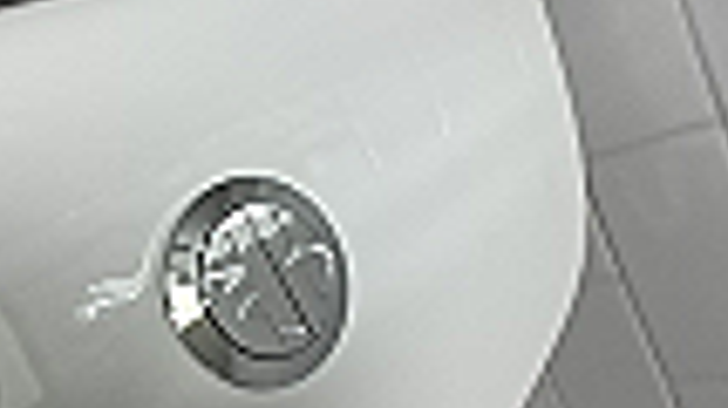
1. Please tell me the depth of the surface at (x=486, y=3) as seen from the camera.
280 mm
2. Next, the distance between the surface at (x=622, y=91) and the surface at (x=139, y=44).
271 mm
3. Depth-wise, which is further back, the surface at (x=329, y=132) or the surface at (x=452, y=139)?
the surface at (x=452, y=139)
